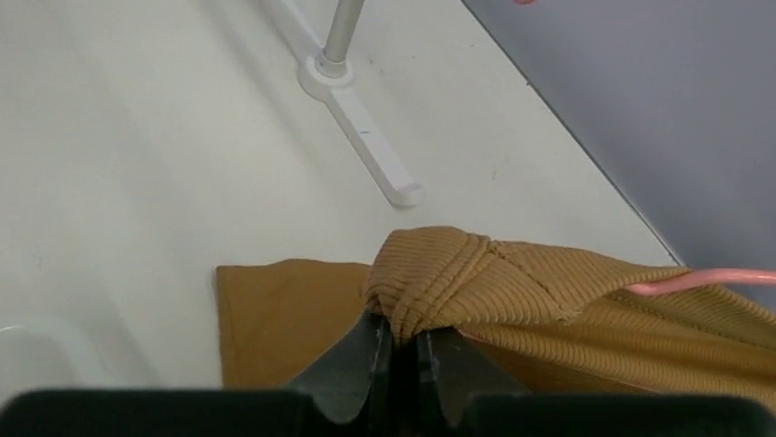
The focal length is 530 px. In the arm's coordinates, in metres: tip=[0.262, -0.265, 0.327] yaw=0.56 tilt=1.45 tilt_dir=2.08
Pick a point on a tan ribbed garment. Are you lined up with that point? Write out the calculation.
Tan ribbed garment: pixel (552, 311)
Spot straight below the gripper: (409, 302)
Gap right in the image ~ 0.023 m
Gap up in the image ~ -0.013 m
Image right, in the arm's axes = (cos(yaw), sin(yaw)) = (cos(0.56), sin(0.56)) = (0.847, 0.531)
Image up, in the arm's axes = (-sin(yaw), cos(yaw)) = (-0.531, 0.847)
Move = gap right * image right + gap up * image up = 0.023 * (0.847, 0.531) + (-0.013) * (-0.531, 0.847) = (0.026, 0.001) m
New position = tip + move = (0.262, -0.265) + (0.026, 0.001) = (0.288, -0.264) m
Distance to move = sqrt(0.026**2 + 0.001**2) = 0.026 m
Lined up (within 0.02 m)? 0.026 >= 0.02, so no
